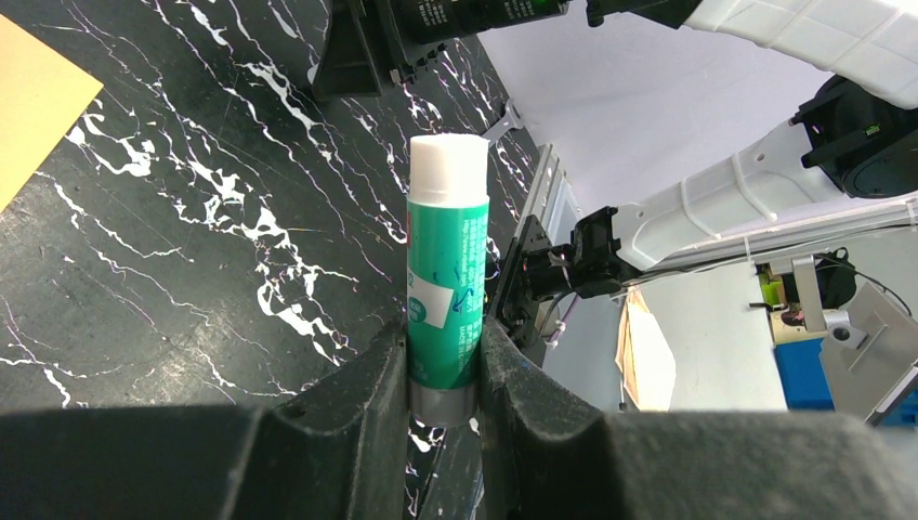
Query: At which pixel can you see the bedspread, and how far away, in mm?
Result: not in this picture
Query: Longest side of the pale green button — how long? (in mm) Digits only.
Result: no pale green button visible
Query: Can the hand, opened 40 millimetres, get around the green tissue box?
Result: green tissue box not visible
